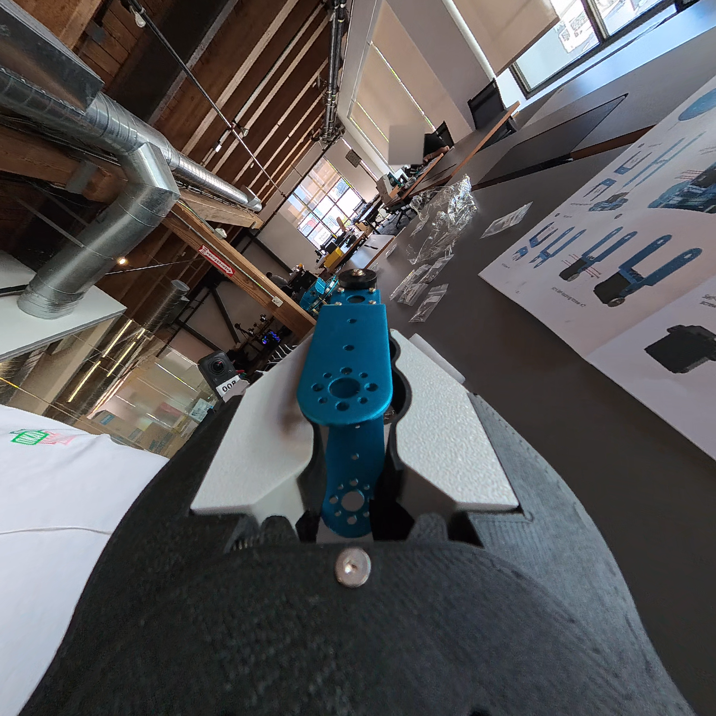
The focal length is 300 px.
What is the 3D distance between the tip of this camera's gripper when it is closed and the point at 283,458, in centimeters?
9.0

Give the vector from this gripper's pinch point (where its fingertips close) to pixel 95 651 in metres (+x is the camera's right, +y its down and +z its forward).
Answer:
(-0.037, 0.057, -0.109)

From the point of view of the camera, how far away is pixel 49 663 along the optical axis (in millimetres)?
193

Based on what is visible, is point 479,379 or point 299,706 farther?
point 479,379

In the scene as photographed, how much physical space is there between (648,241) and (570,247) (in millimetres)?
69

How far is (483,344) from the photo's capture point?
0.893ft

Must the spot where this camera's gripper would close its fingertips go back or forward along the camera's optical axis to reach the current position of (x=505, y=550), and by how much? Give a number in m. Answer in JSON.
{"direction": "back", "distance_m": 0.097}

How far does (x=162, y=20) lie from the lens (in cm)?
267.0

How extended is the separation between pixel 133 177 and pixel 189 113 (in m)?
1.906

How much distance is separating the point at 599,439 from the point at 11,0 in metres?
2.836

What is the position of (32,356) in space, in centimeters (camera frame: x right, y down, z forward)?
(-360.0, -1.9, 332.3)

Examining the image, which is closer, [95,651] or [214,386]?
[95,651]

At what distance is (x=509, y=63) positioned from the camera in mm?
3809

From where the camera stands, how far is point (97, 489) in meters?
0.294

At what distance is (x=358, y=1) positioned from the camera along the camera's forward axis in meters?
4.721

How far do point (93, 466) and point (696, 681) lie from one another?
1.429 feet

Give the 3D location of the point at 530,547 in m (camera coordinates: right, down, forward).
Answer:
(0.032, 0.035, 0.056)

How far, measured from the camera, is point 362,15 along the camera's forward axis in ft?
16.068

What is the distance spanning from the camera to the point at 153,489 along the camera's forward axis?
0.067 m

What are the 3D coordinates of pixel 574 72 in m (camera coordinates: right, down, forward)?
(2.427, -3.211, 3.374)

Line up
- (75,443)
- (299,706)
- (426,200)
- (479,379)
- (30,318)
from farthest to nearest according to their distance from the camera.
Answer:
1. (30,318)
2. (426,200)
3. (75,443)
4. (479,379)
5. (299,706)

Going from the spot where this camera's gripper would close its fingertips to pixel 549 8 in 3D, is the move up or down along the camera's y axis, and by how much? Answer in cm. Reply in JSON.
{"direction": "up", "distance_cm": 364.4}

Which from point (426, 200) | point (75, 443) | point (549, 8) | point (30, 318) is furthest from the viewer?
point (549, 8)

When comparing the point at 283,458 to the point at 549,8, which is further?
the point at 549,8

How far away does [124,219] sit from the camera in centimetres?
264.8

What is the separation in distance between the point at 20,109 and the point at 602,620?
2.757m

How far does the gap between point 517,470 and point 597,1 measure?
503.8cm
